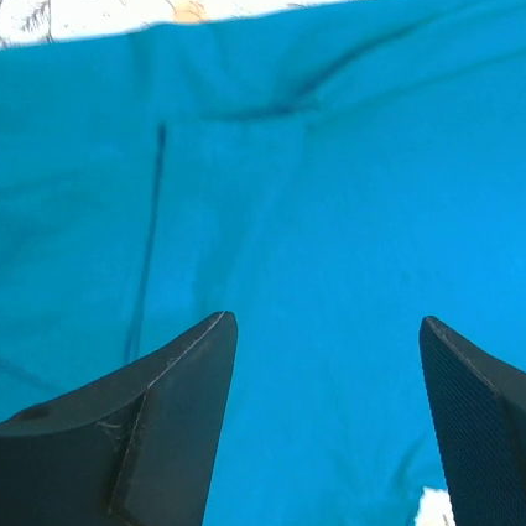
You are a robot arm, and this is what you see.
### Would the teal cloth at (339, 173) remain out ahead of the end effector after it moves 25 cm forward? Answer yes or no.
no

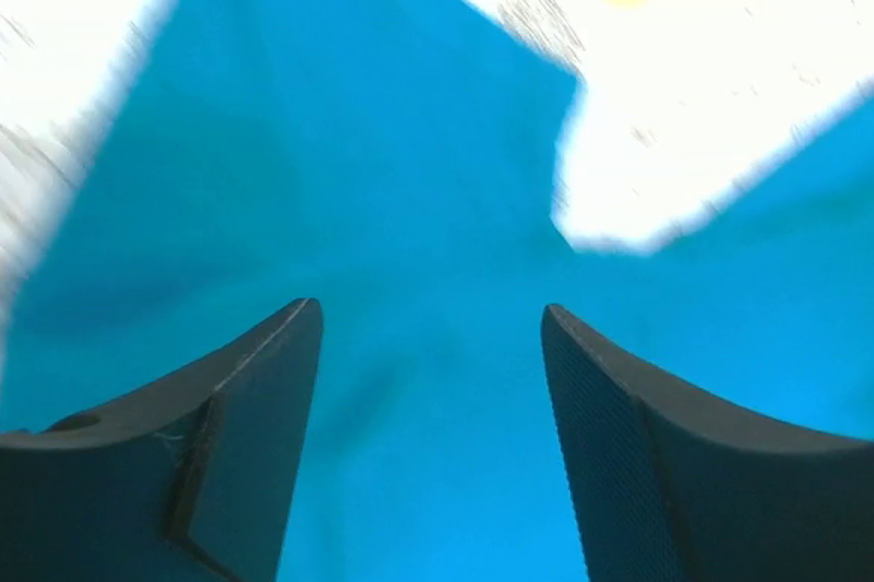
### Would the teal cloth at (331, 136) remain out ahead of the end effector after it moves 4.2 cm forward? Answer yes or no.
yes

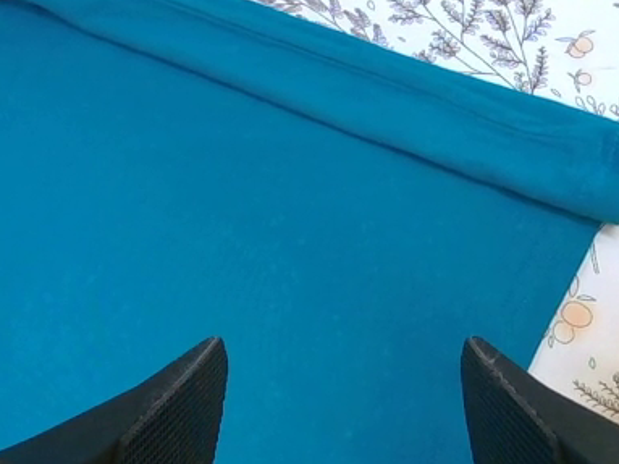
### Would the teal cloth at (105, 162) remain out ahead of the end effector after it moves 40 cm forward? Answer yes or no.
no

